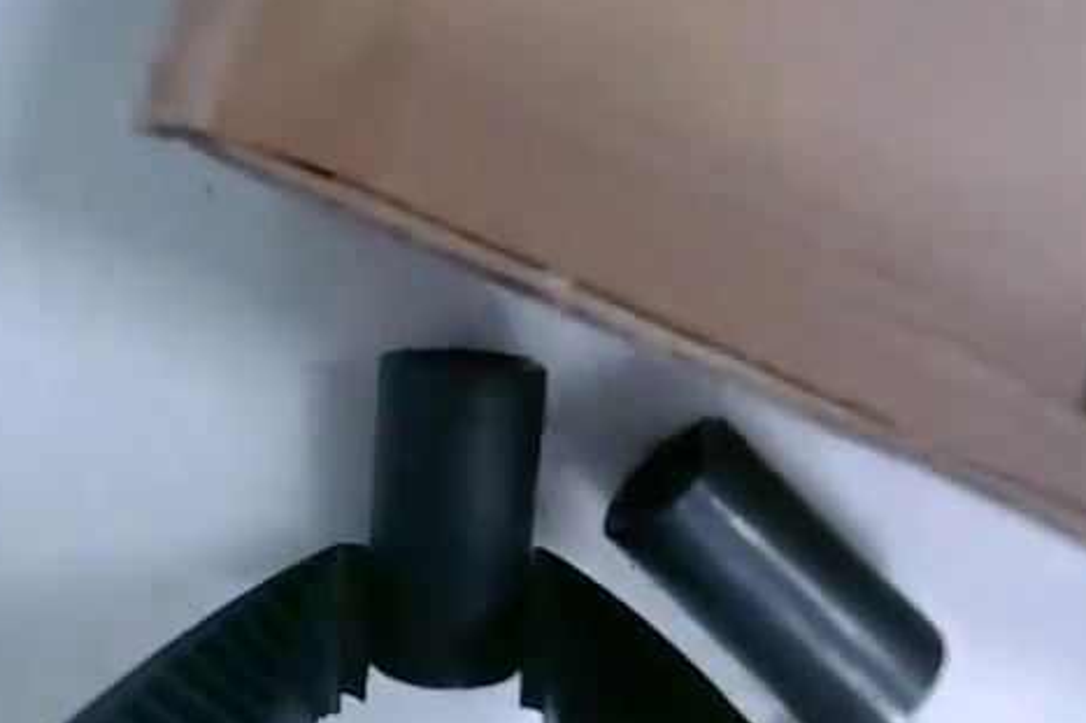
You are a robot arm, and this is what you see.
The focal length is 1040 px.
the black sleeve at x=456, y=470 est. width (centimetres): 1.7
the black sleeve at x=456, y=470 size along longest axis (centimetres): 3.6
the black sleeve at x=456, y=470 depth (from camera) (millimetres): 105
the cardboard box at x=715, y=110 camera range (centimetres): 10.9
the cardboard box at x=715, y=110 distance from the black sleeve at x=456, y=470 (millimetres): 46
